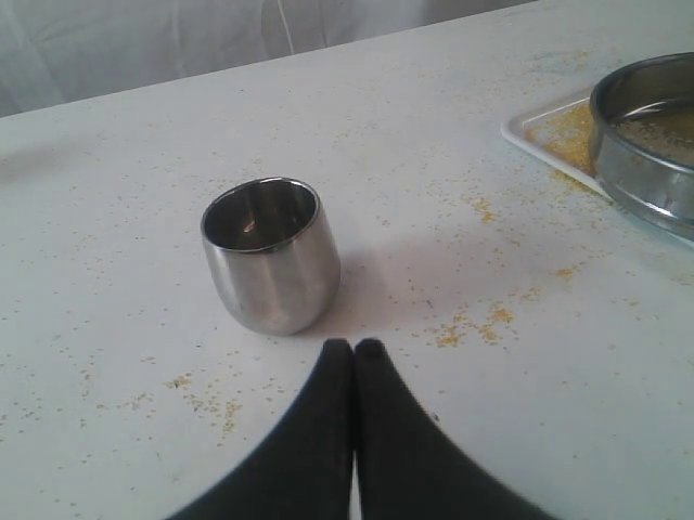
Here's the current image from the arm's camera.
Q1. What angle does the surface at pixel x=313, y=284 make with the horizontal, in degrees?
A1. 89

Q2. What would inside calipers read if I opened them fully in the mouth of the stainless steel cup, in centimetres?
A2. 6

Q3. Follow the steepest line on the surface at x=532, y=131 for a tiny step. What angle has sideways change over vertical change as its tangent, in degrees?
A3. 89

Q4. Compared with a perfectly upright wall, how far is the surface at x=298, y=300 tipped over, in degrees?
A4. 1

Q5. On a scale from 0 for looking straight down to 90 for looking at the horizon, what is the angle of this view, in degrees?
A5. 49

